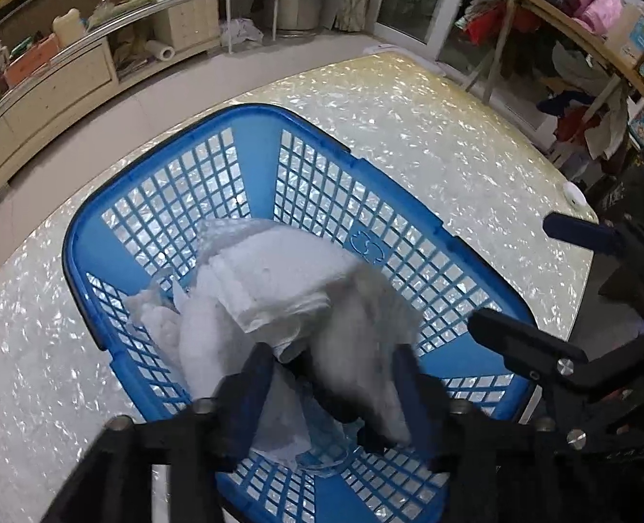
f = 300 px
Operator: Please tell me the depth of pixel (111, 412) as seen from the camera. Report lengths in inches.
Robot: About 7.7 in from the camera.
Operator: Is it more than 3.5 in from the camera to pixel (346, 490)?
Robot: Yes
Operator: Please report how much more distance separates the camera from pixel (242, 78) than from pixel (449, 162). Report lengths in inches.
Robot: Depth difference is 30.1 in.
